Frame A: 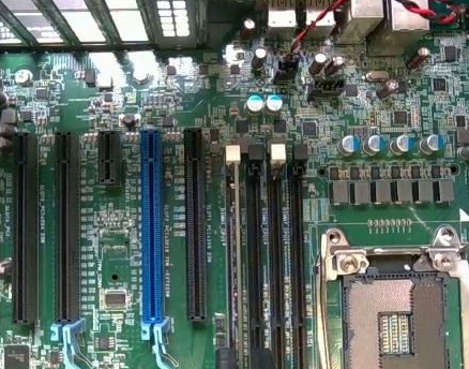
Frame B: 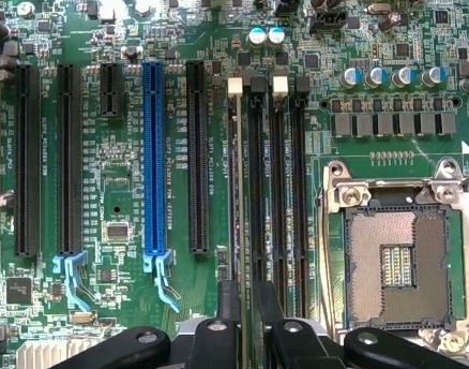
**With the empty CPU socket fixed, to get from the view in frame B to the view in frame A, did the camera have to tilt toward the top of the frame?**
yes

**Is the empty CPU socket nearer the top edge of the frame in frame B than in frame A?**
yes

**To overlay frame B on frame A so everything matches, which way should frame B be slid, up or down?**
down

